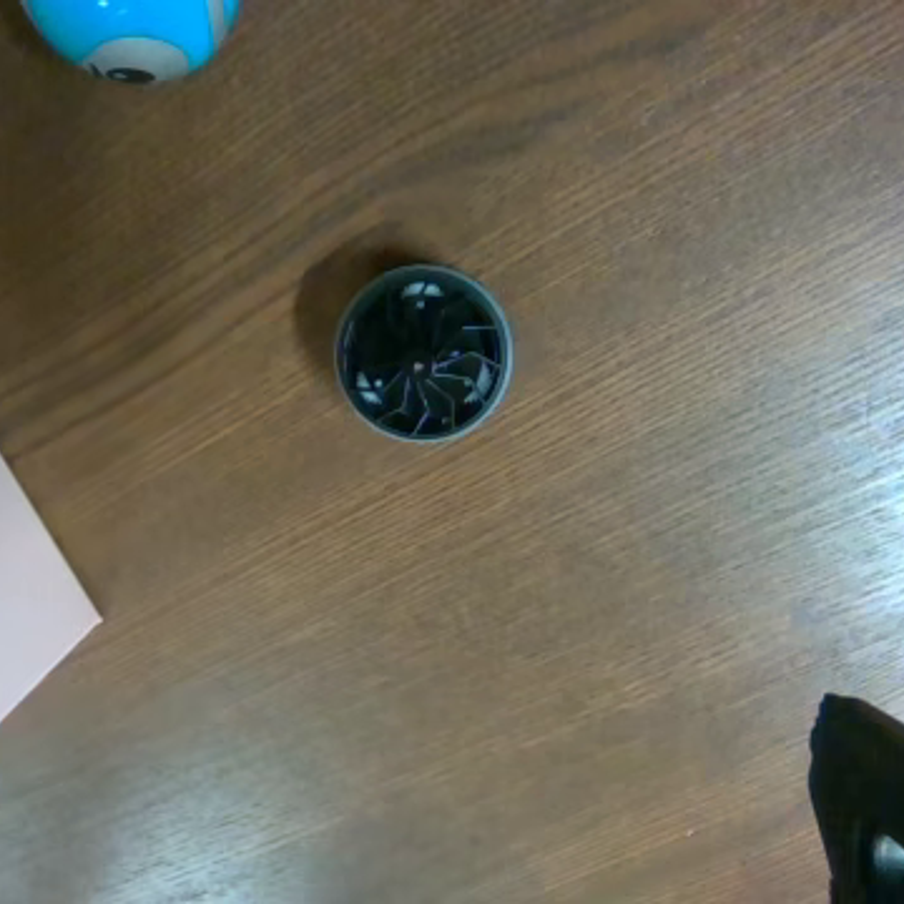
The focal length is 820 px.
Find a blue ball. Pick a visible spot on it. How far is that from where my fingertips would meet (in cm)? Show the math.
Where the fingertips would meet: pixel (375, 748), depth ≈ 9.5 cm
Blue ball: pixel (141, 41), depth ≈ 20.4 cm
Forward = object depth − fingertip depth = 20.4 − 9.5 = 10.9 cm
Right of the fingertips ≈ -5.9 cm
Down from the fingertips ≈ -13.7 cm
Distance = √(forward² + right² + down²) = √(10.9² + (-5.9)² + (-13.7)²) = 18.5 cm
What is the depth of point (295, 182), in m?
0.252
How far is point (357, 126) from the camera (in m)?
0.245
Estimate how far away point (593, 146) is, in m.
0.238
